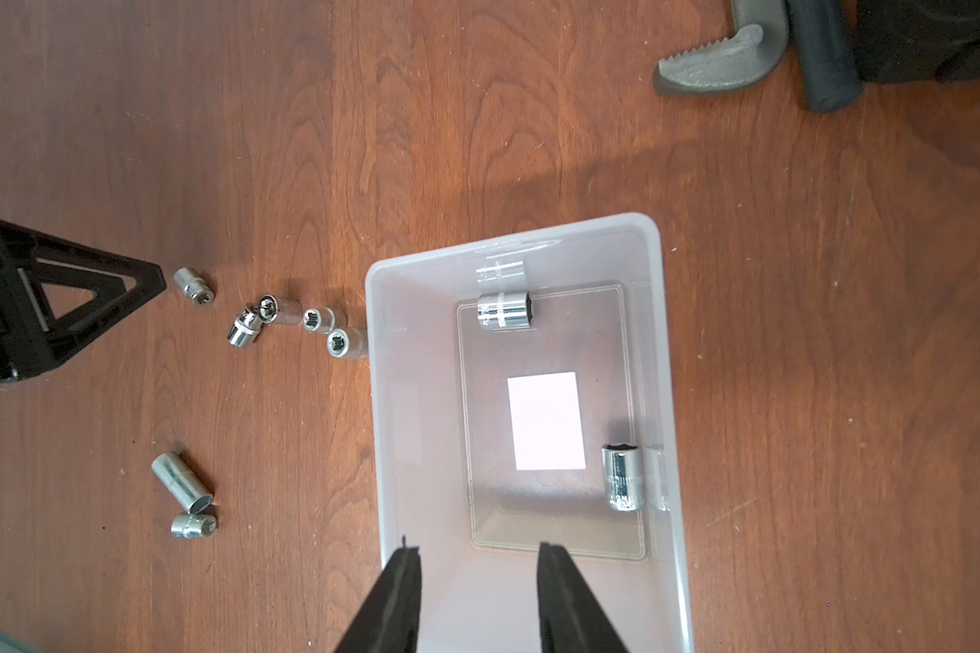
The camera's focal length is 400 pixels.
Along the approach direction, how far is the chrome socket near (192, 285) past the fingertips?
A. 0.095 m B. 0.204 m
B
From the wrist camera view, is the chrome socket near (192, 285) on the gripper's left side?
A. Yes B. No
A
The gripper tips — how far from the translucent storage box near (502, 410)?
A. 0.255 m B. 0.119 m
B
